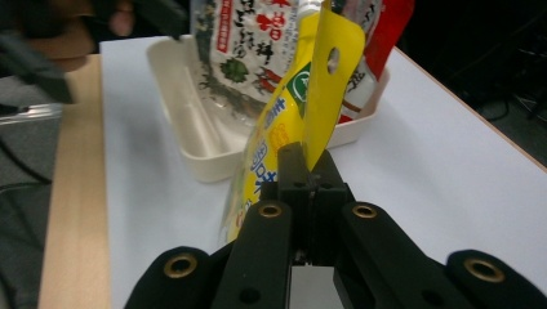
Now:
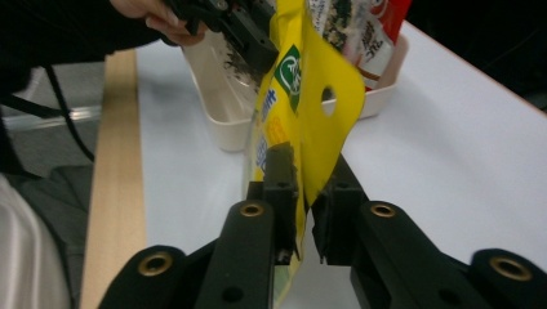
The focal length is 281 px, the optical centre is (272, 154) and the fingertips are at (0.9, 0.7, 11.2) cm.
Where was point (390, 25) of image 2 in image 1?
[374, 59]
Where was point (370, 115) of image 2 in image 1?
[351, 141]
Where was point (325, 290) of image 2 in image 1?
out of view
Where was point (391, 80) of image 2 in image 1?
[371, 110]
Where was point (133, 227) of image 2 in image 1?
[96, 270]
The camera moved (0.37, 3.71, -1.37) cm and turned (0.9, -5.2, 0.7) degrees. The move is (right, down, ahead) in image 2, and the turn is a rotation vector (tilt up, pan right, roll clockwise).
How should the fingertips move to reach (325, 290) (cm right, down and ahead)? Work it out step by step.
Same point in image 1: out of view, so can't triangulate
Depth by eye ≈ 21.6 cm
Right of the camera = (x - centre x) × depth / focal length = (325 - 272) × 21.6 / 281 = 4.1 cm
Down from the camera = (y - centre y) × depth / focal length = (290 - 154) × 21.6 / 281 = 10.5 cm
From the fingertips = (right, down, depth) - fingertips = (4.1, 10.5, 21.6) - (0.9, 0.7, 11.2) = (3.2, 9.8, 10.4) cm
Is that point where the fingertips would close? no
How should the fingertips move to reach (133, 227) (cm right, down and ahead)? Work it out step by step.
Same point in image 1: (96, 270)
Lens distortion: small
Without the rotation = (96, 270) rotated by (-0.9, 5.2, -0.7) degrees = (130, 271)
Shift in y = 271 - 227 = 44 px
Pixels from centre = 271 - 154 = 117 px
Depth = (focal length × move down - pixels from centre × move ahead) / shift = (281 × 3.71 - 117 × (-1.37)) / 44 = (1042.51 - (-160.29)) / 44 = 1202.8 / 44 = 27.3 cm
Right of the camera = (x - centre x) × depth / focal length = (133 - 272) × 27.3 / 281 = -13.5 cm
Down from the camera = (y - centre y) × depth / focal length = (227 - 154) × 27.3 / 281 = 7.1 cm
From the fingertips = (right, down, depth) - fingertips = (-13.5, 7.1, 27.3) - (0.9, 0.7, 11.2) = (-14.4, 6.4, 16.1) cm
Is that point where the fingertips would close? no
